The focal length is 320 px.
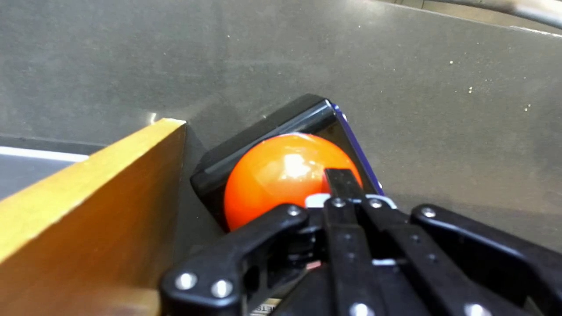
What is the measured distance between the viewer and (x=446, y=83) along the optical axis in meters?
0.28

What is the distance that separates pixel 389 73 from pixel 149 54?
0.20m

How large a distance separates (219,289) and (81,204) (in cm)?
5.1

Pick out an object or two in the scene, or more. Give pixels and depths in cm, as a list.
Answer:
- wooden panel (114,206): 12.9 cm

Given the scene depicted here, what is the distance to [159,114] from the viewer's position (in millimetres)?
271

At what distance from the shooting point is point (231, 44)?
0.861ft

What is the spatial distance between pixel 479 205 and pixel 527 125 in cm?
8.6

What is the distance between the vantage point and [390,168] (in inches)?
11.80

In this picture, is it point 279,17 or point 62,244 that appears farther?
point 279,17

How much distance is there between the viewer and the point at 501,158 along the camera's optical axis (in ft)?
1.00

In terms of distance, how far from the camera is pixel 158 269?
9.45 inches

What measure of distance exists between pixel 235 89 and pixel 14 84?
0.17 metres

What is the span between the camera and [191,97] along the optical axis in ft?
0.89

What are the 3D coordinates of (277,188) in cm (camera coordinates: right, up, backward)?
(-0.2, -1.5, -17.0)

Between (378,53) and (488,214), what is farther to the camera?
(488,214)

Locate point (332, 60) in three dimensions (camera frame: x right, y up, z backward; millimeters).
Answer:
(43, 83, -272)

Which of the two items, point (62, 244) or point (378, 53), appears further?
point (378, 53)

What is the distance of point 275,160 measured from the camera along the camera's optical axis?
177mm
